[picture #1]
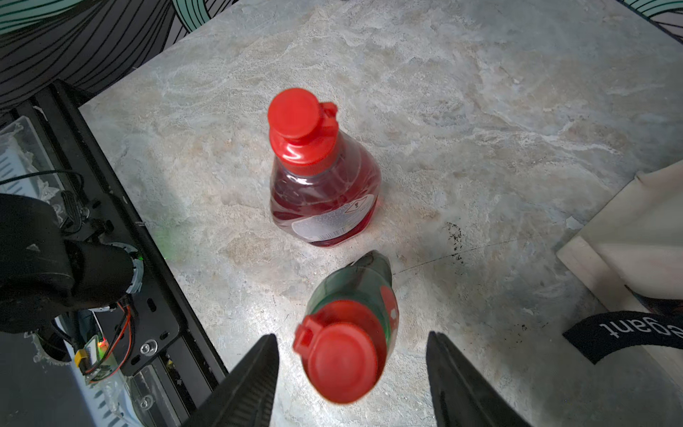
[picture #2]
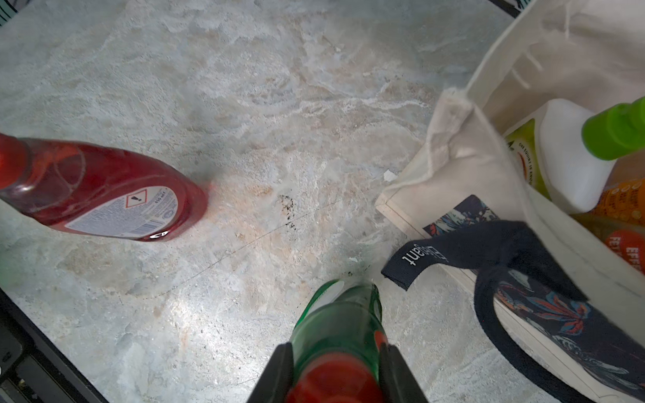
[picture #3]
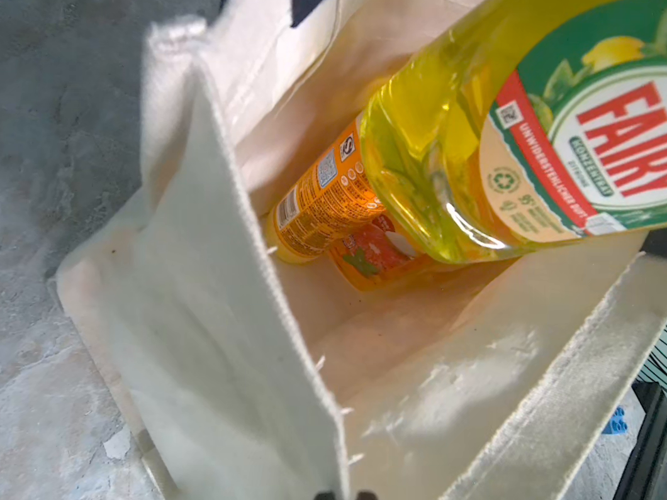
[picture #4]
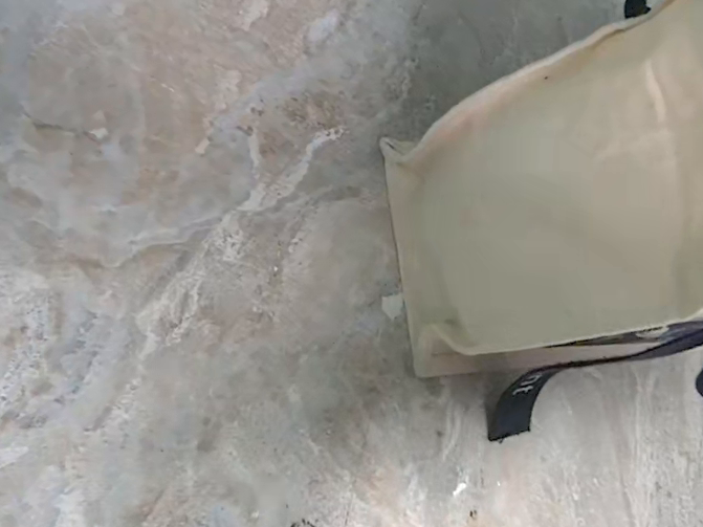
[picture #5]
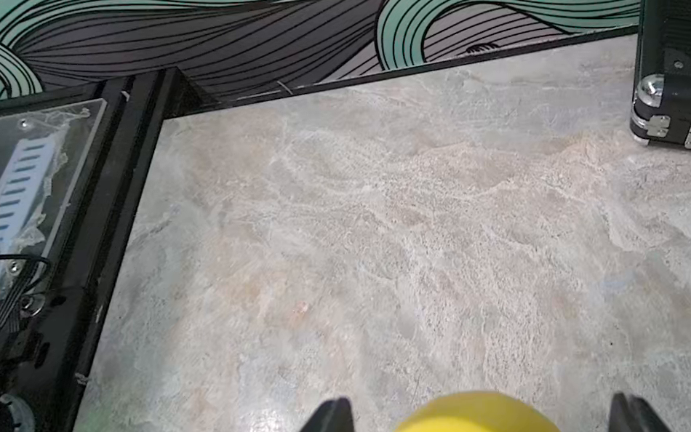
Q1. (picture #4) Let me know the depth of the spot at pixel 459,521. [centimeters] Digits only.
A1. 42.5

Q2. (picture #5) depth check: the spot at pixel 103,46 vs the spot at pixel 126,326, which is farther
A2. spot at pixel 103,46

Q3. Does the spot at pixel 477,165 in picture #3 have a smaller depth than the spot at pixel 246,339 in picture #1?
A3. yes

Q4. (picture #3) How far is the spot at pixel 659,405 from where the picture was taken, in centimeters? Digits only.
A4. 61.5

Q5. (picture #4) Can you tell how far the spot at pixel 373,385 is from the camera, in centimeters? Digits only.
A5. 42.1

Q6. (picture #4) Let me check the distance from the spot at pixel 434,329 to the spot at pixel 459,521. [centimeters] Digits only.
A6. 10.9

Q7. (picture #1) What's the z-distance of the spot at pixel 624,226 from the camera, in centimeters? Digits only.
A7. 24.1

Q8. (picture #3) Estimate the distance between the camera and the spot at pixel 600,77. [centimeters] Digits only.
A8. 11.7

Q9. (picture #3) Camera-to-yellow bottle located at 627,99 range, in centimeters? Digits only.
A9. 11.5

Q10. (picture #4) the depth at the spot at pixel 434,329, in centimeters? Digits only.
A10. 42.2

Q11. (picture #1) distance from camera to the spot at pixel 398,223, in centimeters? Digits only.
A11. 29.5

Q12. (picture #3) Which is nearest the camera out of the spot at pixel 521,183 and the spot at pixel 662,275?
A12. spot at pixel 521,183

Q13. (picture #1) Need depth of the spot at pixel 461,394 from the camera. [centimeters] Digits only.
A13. 7.3

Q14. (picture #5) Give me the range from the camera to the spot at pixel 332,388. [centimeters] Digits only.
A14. 33.6

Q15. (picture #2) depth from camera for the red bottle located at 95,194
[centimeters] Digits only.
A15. 19.5

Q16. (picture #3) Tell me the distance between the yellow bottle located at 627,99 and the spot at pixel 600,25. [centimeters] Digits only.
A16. 2.0

